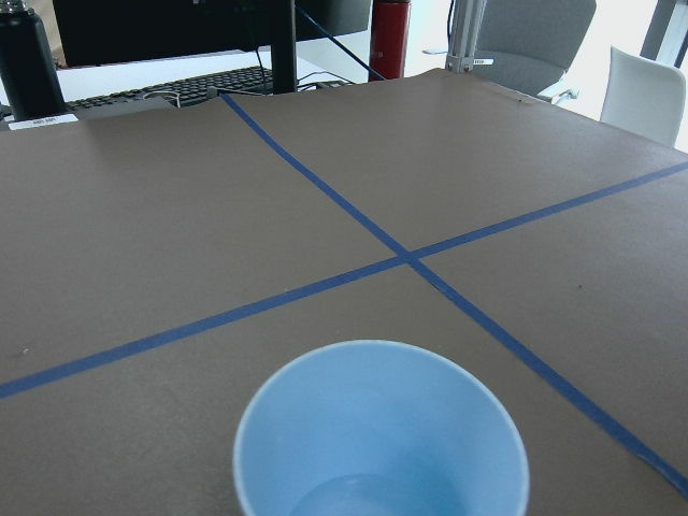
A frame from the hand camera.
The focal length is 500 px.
Along the camera's viewing axis, pixel (445, 301) is 12.7 inches out.
Along the camera's viewing axis, pixel (218, 140) is 21.3 inches out.
Along the camera's viewing axis, pixel (484, 355) is 11.1 inches out.
Along the camera's viewing axis, pixel (37, 263) is 13.3 inches out.
Along the camera's viewing axis, pixel (245, 384) is 10.1 inches out.
Along the camera's viewing axis, pixel (339, 146) is 21.0 inches out.
